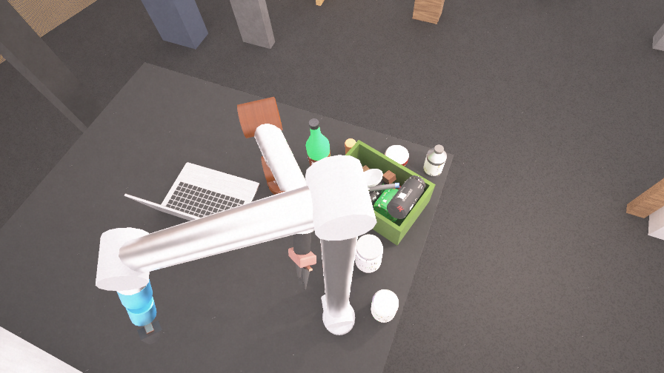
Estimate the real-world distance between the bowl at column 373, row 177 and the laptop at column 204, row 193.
Approximately 61 cm
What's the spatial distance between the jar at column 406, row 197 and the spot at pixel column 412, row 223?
Approximately 14 cm
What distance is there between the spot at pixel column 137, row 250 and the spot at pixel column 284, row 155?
Approximately 47 cm
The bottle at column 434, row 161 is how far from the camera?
Approximately 129 cm
